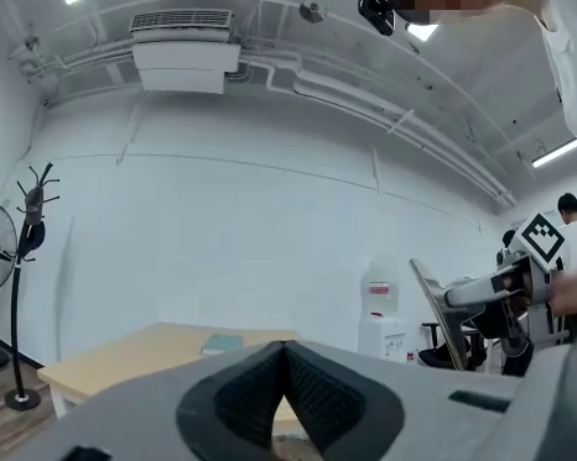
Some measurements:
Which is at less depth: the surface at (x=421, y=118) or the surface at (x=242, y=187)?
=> The surface at (x=242, y=187).
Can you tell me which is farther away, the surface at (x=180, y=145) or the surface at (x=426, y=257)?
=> The surface at (x=426, y=257).
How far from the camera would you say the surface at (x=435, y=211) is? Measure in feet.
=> 7.5 feet.
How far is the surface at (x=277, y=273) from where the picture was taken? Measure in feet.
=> 4.8 feet.
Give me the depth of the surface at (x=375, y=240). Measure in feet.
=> 6.0 feet.
